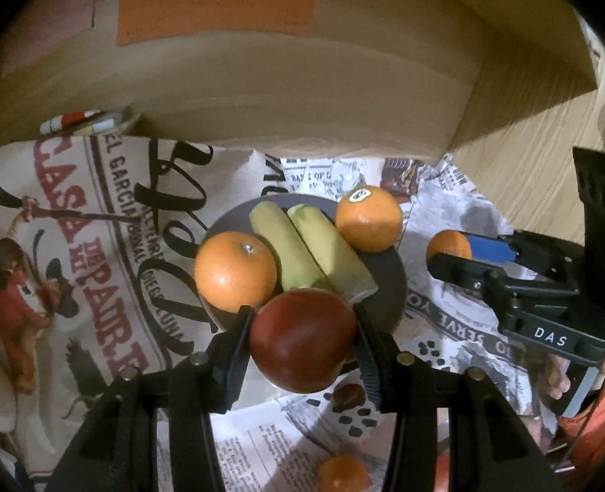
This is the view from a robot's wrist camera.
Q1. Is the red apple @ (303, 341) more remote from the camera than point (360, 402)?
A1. No.

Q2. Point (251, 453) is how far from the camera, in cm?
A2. Roughly 12.1 cm.

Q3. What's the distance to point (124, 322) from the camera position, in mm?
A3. Roughly 163 mm.

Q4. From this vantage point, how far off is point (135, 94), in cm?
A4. Roughly 18.0 cm.

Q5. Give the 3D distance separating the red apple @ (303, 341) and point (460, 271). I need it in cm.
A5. Roughly 10.6 cm.

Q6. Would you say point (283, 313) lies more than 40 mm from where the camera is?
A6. Yes.

